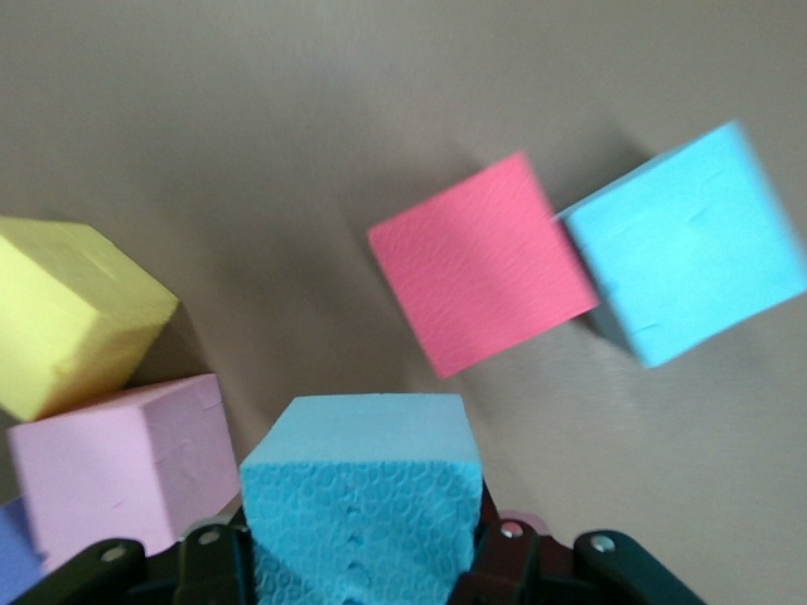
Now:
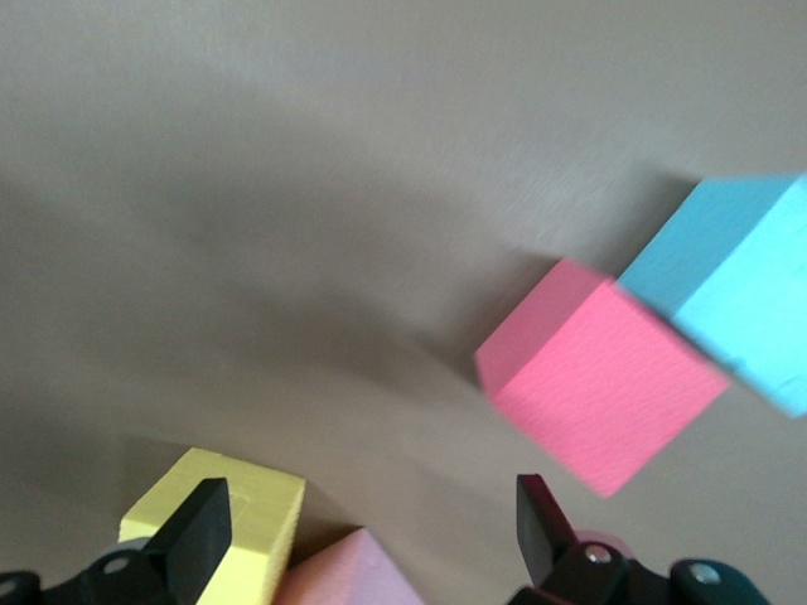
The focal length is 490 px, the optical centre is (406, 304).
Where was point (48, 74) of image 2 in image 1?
out of view
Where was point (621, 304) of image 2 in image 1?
[523, 182]
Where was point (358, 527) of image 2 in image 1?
[210, 372]
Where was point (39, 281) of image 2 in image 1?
out of view
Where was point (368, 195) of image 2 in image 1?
[352, 49]
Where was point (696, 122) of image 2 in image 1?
[670, 100]
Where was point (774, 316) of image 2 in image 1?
[660, 253]
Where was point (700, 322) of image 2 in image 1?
[590, 231]
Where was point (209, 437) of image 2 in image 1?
[110, 223]
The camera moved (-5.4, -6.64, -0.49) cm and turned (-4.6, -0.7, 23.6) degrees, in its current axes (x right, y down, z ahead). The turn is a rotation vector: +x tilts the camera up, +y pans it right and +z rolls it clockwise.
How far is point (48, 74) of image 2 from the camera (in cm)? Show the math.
Same point in image 1: out of view, so can't triangulate
Estimated depth ≈ 21.7 cm
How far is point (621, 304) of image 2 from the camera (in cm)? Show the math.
Same point in image 1: (523, 182)
Lens distortion: small
Without the rotation = (523, 182) rotated by (4.6, 0.7, -23.6) degrees = (464, 101)
Shift in y = 101 - 304 = -203 px
Pixels from centre = 101 - 304 = -203 px
Depth = (focal length × move down - pixels from centre × move ahead) / shift = (490 × (-6.64) - (-203) × (-0.49)) / (-203) = (-3253.6 - 99.47) / (-203) = -3353.07 / (-203) = 16.5 cm
